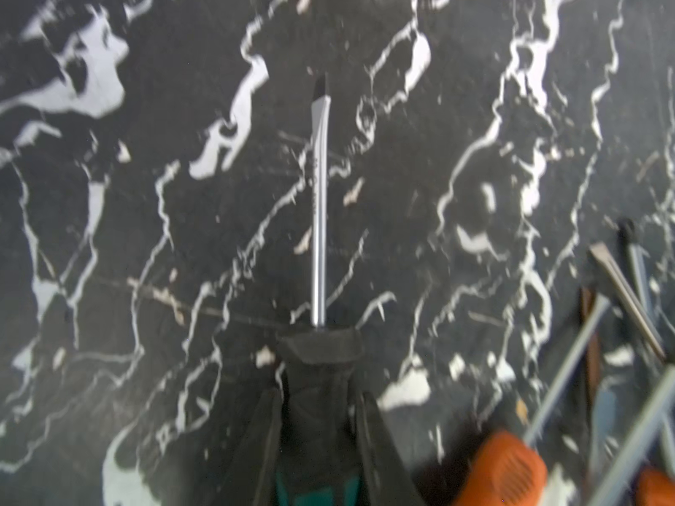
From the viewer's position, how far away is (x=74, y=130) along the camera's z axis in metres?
0.095

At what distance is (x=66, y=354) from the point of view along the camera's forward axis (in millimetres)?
89

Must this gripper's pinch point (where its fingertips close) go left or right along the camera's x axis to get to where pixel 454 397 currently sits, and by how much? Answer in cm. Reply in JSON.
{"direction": "right", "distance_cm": 5.1}

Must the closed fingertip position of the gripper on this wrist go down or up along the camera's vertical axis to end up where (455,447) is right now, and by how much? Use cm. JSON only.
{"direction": "down", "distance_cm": 2.1}

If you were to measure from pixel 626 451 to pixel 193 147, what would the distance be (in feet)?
0.676

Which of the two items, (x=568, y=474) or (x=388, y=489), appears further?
(x=568, y=474)

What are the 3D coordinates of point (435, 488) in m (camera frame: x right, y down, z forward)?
(0.036, 0.082, 0.110)

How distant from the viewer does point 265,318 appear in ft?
0.337

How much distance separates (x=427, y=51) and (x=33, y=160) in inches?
6.27

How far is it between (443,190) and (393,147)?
2.7 centimetres

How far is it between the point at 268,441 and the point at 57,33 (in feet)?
0.490

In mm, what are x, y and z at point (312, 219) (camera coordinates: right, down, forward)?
(-10, -12, 110)

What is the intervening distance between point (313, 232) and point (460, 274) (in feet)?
0.205

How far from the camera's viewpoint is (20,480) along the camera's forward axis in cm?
8.3

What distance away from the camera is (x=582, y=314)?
130 mm

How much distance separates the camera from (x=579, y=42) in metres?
0.146

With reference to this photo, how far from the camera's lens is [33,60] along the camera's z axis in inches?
3.69

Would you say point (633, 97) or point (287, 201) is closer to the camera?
point (287, 201)

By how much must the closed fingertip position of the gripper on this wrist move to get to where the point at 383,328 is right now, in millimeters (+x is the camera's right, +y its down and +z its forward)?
(23, -22, 15)

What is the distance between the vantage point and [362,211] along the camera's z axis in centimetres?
11.4

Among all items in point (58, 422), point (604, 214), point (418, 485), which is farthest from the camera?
point (604, 214)

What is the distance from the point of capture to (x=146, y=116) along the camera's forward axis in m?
0.100

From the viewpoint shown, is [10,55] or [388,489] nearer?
[388,489]

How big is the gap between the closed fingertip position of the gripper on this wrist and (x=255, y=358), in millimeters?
28

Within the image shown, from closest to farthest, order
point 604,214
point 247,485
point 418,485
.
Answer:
point 247,485 < point 418,485 < point 604,214

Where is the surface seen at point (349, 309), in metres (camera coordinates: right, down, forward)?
(0.004, 0.020, 0.109)

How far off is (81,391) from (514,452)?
15.1cm
